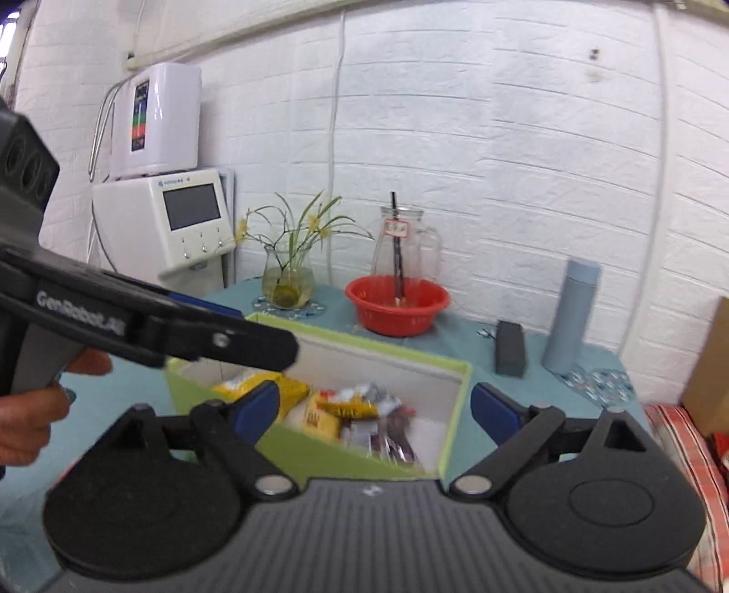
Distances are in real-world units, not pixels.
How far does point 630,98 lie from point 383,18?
51.9 centimetres

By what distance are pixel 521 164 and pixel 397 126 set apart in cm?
25.2

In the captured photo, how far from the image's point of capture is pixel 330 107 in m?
0.640

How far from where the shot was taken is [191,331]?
4.00 inches

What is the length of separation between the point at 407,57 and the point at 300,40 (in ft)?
0.902

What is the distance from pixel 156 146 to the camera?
0.599 m

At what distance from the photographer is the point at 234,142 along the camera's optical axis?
2.485ft

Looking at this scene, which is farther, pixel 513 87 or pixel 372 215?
pixel 372 215

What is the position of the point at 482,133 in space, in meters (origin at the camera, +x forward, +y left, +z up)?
(0.550, -0.195, 0.312)

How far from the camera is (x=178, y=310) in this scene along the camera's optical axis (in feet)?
0.314

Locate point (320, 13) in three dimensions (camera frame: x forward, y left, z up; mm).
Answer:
(554, 129, 660)

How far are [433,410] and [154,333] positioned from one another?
0.332 meters

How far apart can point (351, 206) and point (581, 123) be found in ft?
1.638

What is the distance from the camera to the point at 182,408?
30.4cm

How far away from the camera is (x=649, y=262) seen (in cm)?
48.9

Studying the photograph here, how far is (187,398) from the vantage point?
29.2 centimetres

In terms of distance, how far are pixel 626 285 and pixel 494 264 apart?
277 millimetres

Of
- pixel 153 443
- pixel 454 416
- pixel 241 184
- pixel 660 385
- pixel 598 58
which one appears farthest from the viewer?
pixel 241 184

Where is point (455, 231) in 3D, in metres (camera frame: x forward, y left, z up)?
(0.634, -0.152, 0.136)

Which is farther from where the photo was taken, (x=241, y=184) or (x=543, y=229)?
(x=241, y=184)

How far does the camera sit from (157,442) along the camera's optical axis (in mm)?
63

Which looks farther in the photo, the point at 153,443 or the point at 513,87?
the point at 513,87

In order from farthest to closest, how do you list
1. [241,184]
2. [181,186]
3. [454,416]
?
[241,184], [181,186], [454,416]
